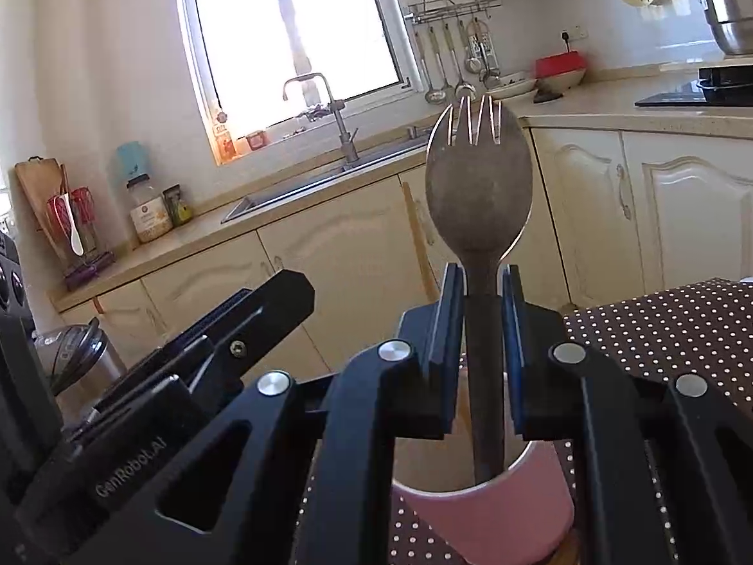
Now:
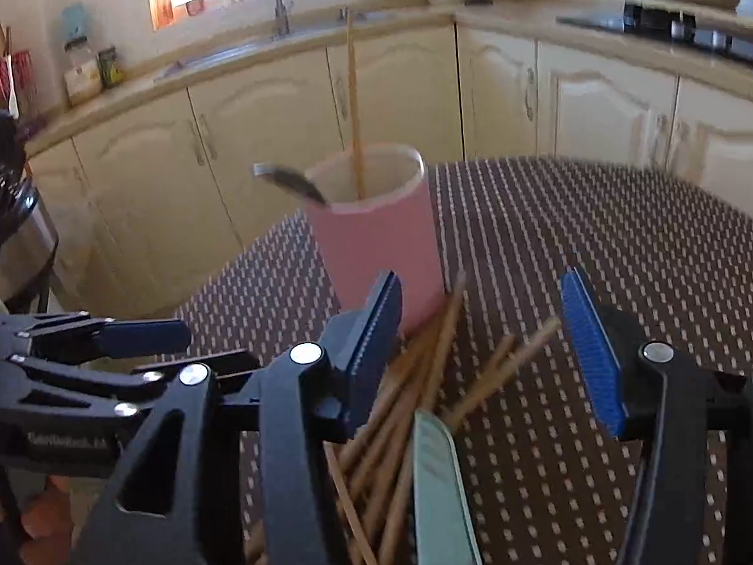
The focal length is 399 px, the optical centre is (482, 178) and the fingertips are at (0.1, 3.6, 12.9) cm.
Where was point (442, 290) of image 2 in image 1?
[572, 518]
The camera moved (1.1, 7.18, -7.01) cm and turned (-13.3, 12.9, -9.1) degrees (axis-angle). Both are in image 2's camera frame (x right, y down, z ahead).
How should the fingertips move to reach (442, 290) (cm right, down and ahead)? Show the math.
In image 1: (572, 518)
Lens distortion: too large to triangulate
Estimated depth ≈ 27.0 cm
Right of the camera ≈ -2.8 cm
Down from the camera ≈ 7.8 cm
Offset = (right, down, depth) − fingertips = (-2.8, 7.8, 27.0) − (0.1, 3.6, 12.9) = (-2.9, 4.2, 14.1) cm
Would closing now pinch that exact spot? no
